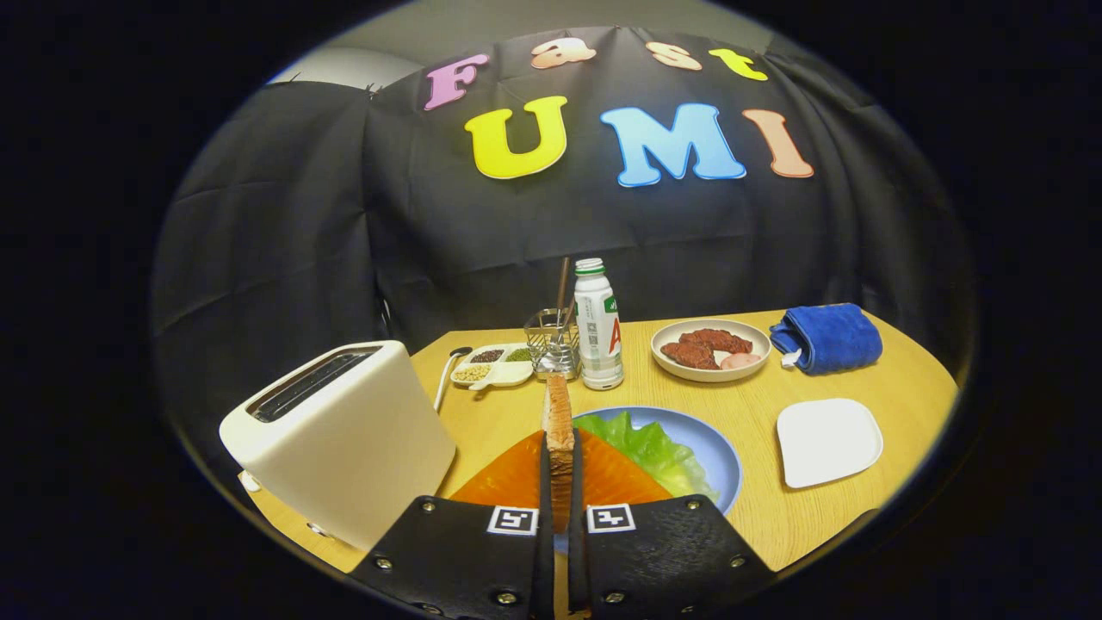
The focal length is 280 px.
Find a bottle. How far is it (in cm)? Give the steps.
Location: (597, 326)
Opposite edges: (578, 325), (619, 321)
Apparent size = √((619 - 578)² + (325 - 321)²) = 41 px
Actual size ≈ 5.5 cm
Distance from the camera = focal length · actual size / apparent size = 280 · 5.5 / 41 = 37.6 cm
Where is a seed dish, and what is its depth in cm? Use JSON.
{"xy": [492, 365], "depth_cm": 49.3}
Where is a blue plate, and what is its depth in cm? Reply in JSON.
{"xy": [718, 453], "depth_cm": 20.1}
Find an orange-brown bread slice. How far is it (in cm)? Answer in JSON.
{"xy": [516, 477], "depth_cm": 9.2}
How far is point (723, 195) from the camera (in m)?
0.57
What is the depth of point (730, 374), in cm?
31.9
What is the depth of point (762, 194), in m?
0.54
